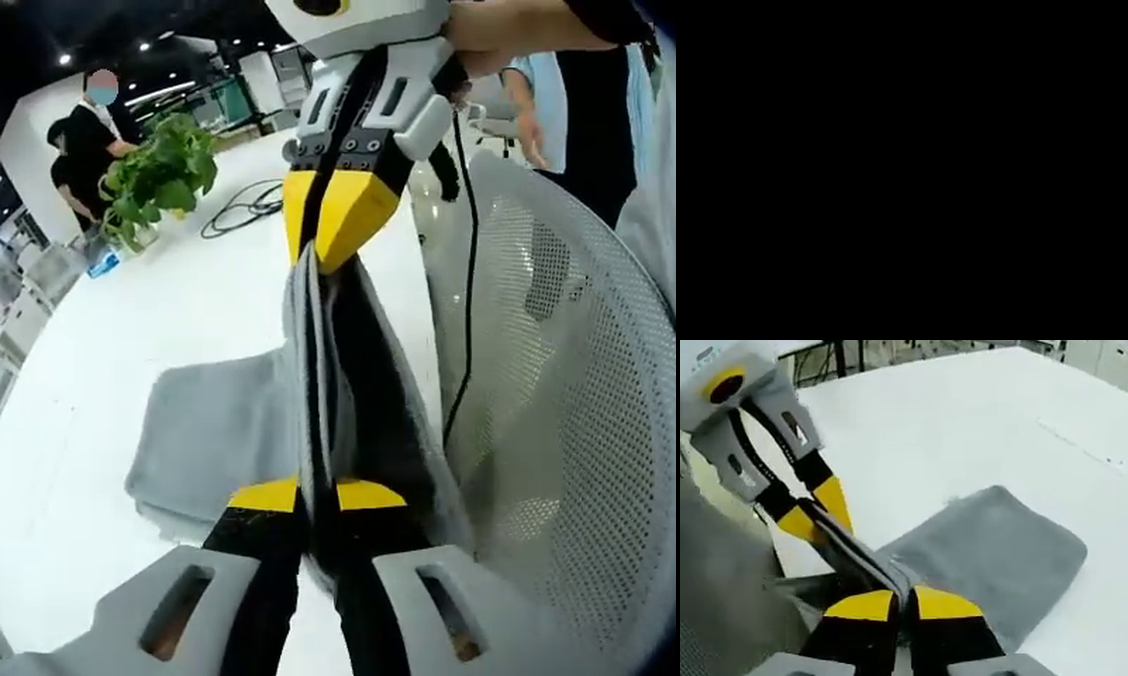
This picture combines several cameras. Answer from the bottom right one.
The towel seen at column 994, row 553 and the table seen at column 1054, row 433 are 14.1 inches apart.
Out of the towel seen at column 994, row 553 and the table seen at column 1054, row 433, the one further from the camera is the table.
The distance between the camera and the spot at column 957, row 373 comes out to 30.6 inches.
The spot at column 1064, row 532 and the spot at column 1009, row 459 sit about 6.8 inches from each other.
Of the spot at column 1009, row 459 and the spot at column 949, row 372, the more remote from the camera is the spot at column 949, row 372.
